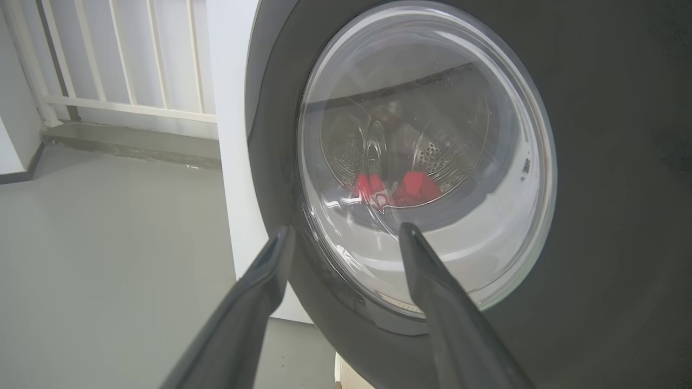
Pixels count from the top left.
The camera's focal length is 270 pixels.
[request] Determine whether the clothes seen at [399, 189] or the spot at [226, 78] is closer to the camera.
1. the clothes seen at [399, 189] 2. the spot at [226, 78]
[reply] 2
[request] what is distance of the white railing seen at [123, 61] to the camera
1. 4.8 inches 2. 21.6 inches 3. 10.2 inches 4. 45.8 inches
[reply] 4
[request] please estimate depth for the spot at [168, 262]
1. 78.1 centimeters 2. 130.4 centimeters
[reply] 1
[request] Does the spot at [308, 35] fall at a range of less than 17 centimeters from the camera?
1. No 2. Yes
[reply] 1
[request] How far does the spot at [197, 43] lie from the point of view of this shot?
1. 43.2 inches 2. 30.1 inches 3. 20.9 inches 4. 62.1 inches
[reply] 1
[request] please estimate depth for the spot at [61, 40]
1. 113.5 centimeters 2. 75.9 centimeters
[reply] 1
